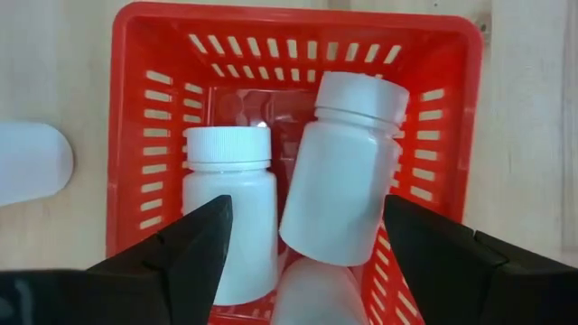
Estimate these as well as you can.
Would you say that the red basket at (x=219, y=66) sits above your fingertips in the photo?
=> Yes.
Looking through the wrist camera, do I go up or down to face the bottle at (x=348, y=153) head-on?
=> Shift up.
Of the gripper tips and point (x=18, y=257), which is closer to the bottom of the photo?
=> Point (x=18, y=257) is closer to the bottom edge than the gripper tips.
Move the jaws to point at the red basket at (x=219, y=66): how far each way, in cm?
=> 4.0 cm to the left and 4.9 cm up, then it's aligned.
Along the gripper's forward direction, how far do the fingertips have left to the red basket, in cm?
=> Estimated 3.7 cm.
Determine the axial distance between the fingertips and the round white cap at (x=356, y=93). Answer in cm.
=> 0.8 cm from the fingertips.
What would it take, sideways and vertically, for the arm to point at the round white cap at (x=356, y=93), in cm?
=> It needs 1.3 cm to the right and 4.1 cm up.
